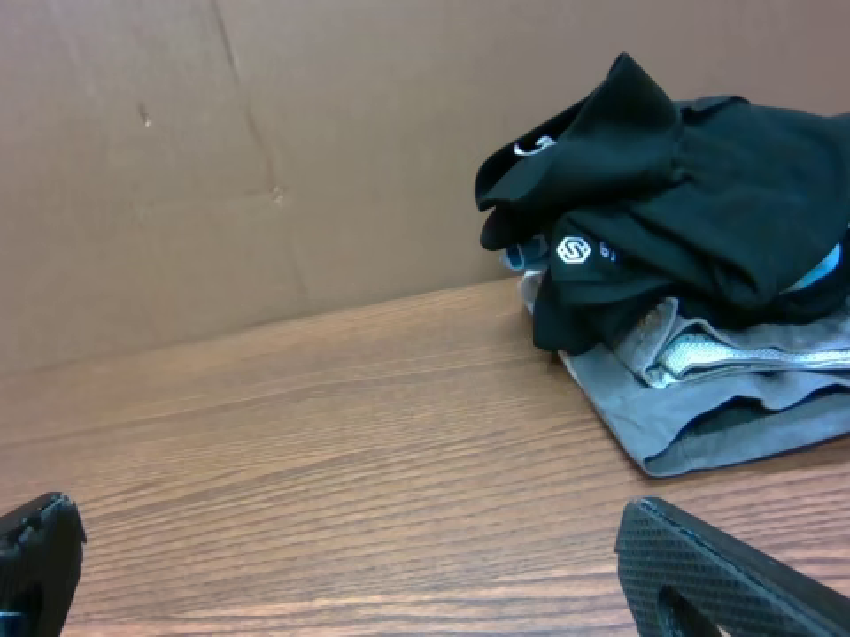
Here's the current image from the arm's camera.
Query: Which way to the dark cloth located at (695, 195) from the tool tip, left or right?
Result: Right.
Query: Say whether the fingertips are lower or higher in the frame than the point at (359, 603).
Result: Higher.
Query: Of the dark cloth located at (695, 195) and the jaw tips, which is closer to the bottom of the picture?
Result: The jaw tips.
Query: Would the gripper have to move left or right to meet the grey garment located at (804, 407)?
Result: Right.
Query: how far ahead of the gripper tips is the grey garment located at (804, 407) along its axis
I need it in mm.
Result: 193 millimetres.
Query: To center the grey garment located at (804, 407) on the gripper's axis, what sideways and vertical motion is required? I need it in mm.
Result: Right 249 millimetres, then down 104 millimetres.
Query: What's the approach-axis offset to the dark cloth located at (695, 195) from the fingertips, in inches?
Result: 10.7 inches.
